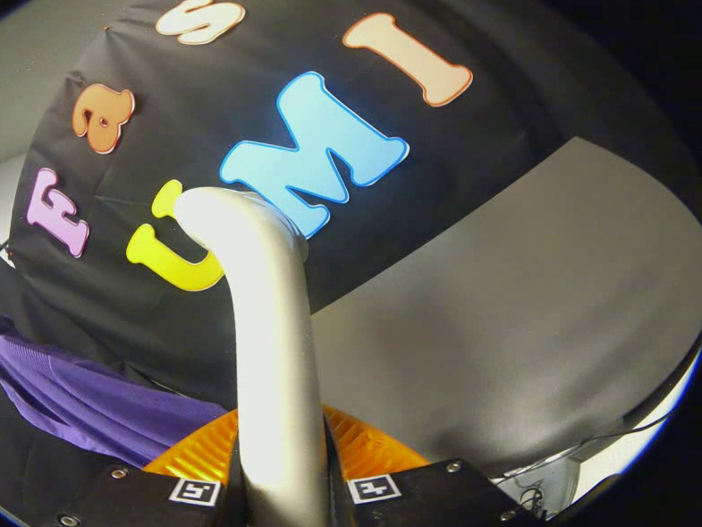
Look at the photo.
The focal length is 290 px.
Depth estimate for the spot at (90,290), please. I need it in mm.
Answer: About 704 millimeters.
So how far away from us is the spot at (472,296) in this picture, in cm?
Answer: About 29.6 centimeters.
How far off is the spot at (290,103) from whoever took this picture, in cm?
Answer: About 52.9 centimeters.
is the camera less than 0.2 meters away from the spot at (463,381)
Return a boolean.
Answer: False
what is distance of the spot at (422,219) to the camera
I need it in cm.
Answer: About 68.0 centimeters.
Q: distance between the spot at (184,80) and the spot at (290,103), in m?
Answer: About 0.266 meters.
